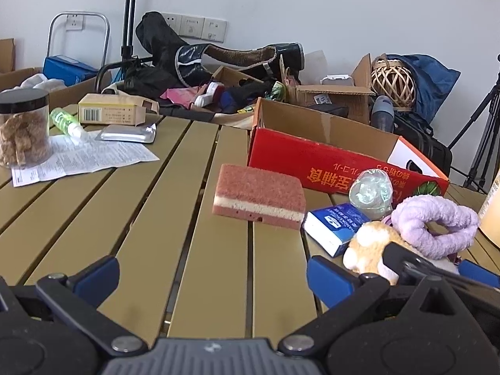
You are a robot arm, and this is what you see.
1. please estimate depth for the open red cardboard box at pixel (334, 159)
0.380 m
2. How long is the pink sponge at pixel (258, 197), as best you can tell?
0.099 m
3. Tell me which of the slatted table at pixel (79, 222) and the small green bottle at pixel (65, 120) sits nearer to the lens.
The slatted table
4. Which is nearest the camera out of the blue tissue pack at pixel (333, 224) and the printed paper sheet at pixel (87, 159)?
The blue tissue pack
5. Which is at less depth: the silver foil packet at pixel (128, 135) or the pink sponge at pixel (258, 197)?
The pink sponge
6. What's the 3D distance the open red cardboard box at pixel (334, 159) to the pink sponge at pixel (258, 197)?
0.149 m
